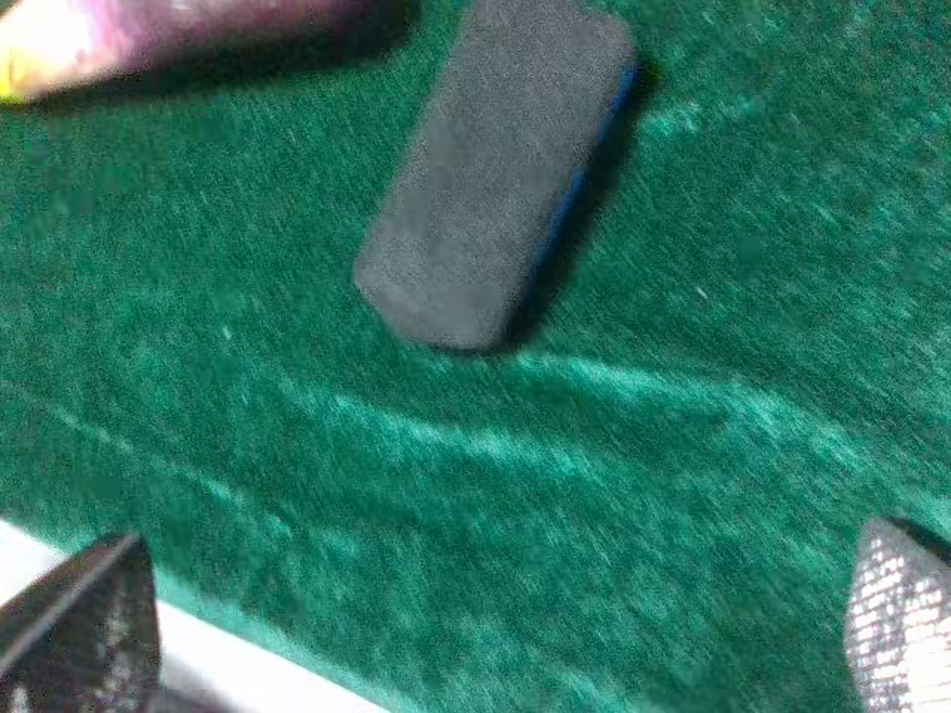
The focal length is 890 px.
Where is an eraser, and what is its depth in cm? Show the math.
Pixel: (497, 170)
Opposite edges: (416, 135), (568, 203)
Apparent size = √((568 − 416)² + (203 − 135)²) = 167 px
Real size ≈ 5.3 cm
Distance = focal length × real size ÷ apparent size = 890 × 5.3 ÷ 167 = 28.2 cm
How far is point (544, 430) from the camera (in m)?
0.322
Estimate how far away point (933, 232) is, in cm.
28.4
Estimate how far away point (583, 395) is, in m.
0.317
